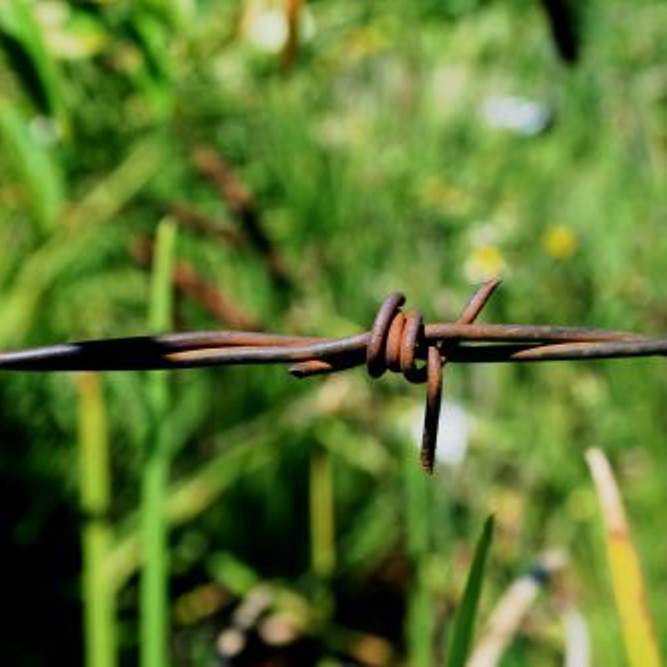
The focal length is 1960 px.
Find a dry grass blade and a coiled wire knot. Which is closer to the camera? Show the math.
Dry grass blade: at (513, 609), depth ≈ 48.7 cm
Coiled wire knot: at (405, 353), depth ≈ 34.2 cm
Compare the depths: 34.2 < 48.7
Answer: coiled wire knot
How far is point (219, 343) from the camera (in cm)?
35.8
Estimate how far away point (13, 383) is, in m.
0.638
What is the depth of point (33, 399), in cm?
64.3
